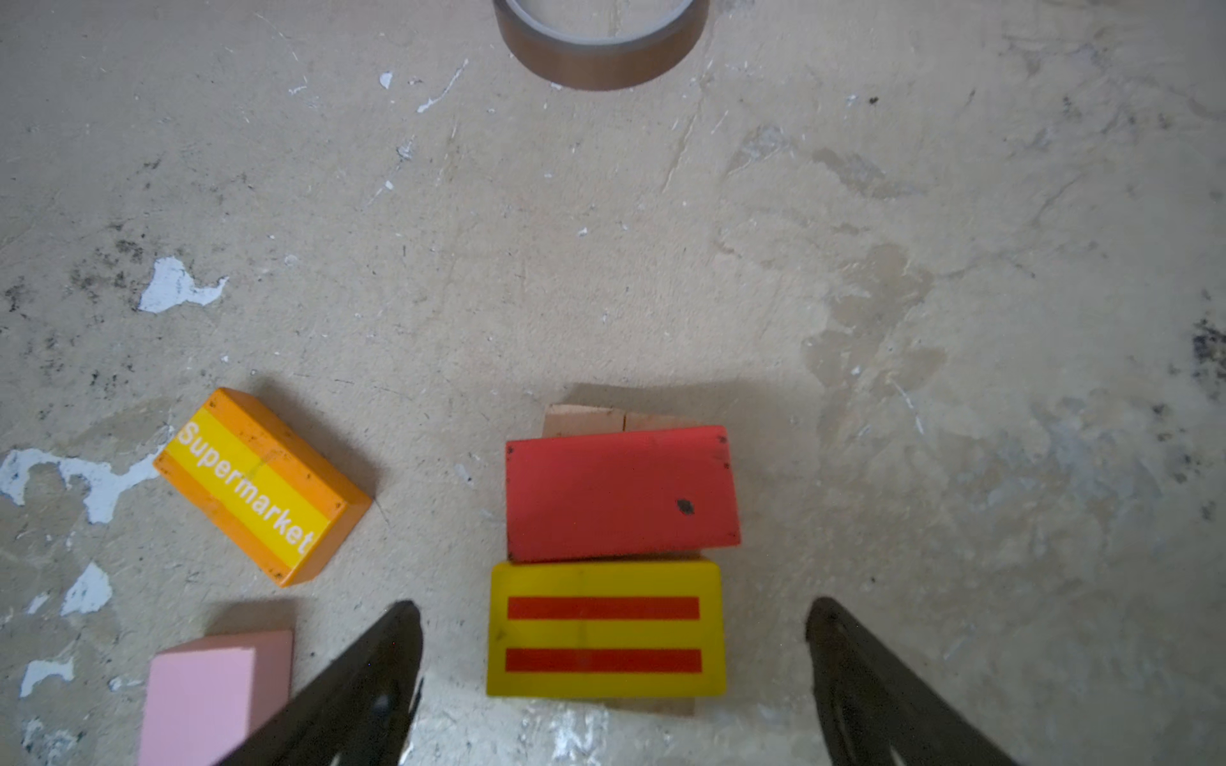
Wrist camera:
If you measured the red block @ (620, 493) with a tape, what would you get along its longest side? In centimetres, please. 5.9
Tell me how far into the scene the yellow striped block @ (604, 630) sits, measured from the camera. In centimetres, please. 10.7
